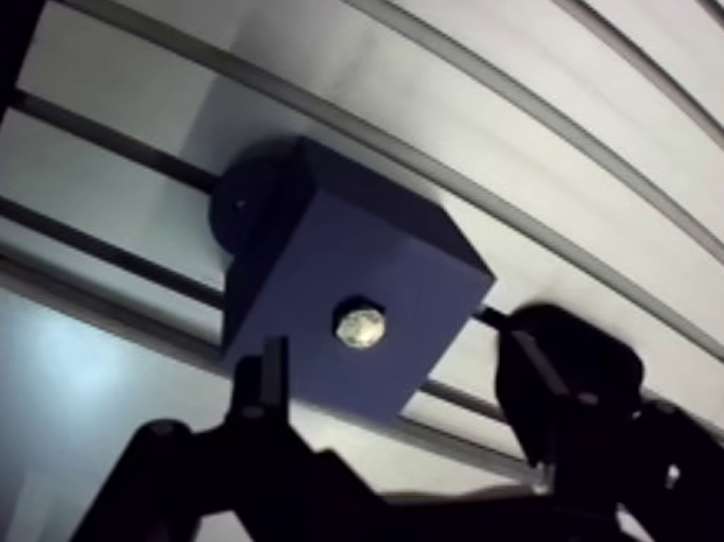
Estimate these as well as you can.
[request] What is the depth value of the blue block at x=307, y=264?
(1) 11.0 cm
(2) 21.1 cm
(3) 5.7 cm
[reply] 2
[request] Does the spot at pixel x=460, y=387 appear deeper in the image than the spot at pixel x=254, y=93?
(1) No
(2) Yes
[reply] 2
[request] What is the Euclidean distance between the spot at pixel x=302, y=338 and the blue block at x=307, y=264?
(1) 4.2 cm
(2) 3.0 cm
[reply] 2
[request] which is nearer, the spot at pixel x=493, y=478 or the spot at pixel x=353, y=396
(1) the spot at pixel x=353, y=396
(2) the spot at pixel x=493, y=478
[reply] 1
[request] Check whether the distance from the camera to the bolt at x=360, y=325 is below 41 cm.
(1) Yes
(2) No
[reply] 1
